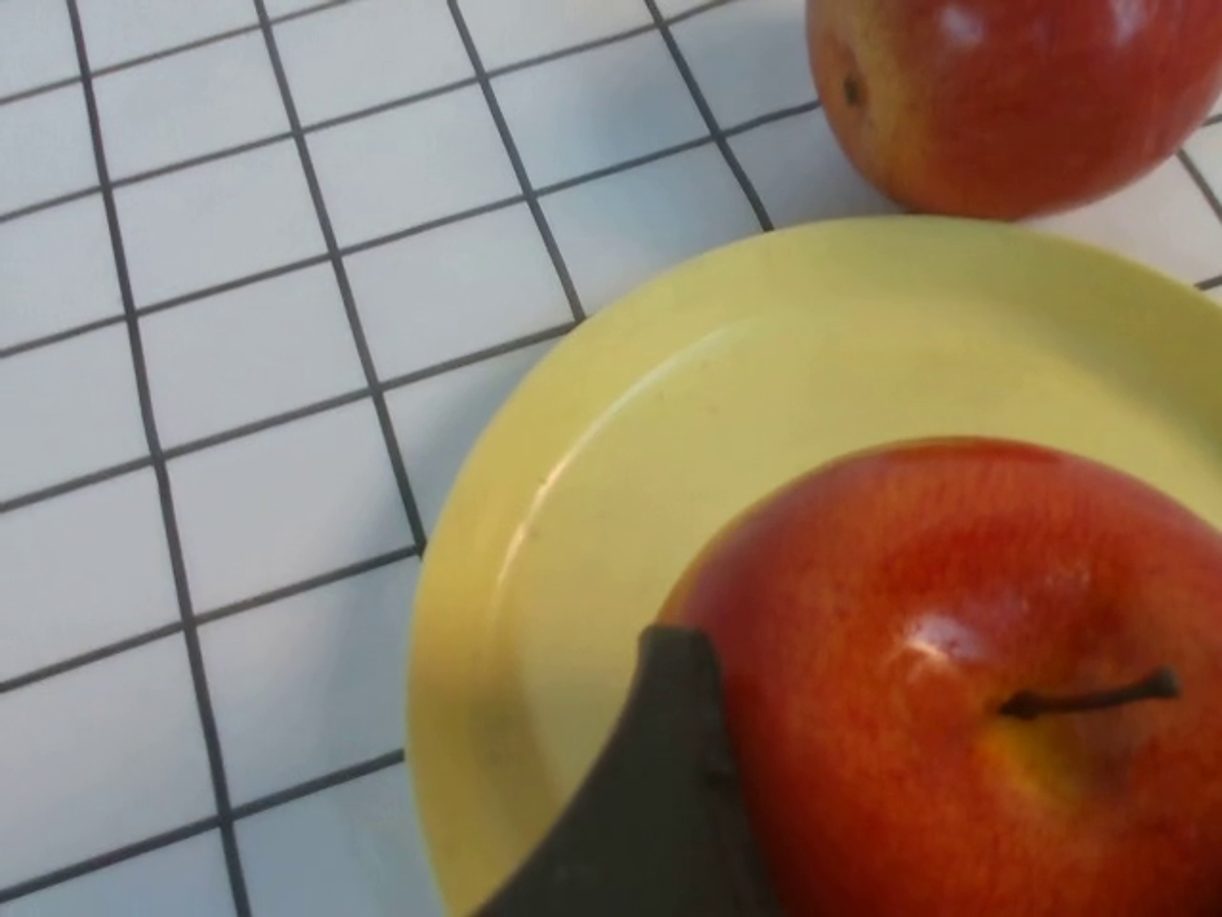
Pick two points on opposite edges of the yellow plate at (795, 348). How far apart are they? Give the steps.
True span ~ 17.3 cm
Opposite edges: (409, 675), (1171, 282)
Span in pixels = sqrt((1171 - 409)**2 + (675 - 282)**2) = 857 px
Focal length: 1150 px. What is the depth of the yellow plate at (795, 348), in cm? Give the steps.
Distance = focal length * true span / span in pixels = 1150 * 17.3 / 857 = 23.2 cm
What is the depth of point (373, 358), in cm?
27.1
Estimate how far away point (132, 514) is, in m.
0.258
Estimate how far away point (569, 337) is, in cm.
25.0
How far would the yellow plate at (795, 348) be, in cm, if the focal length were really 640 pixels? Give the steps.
Distance = focal length * true span / span in pixels = 640 * 17.3 / 857 = 12.9 cm
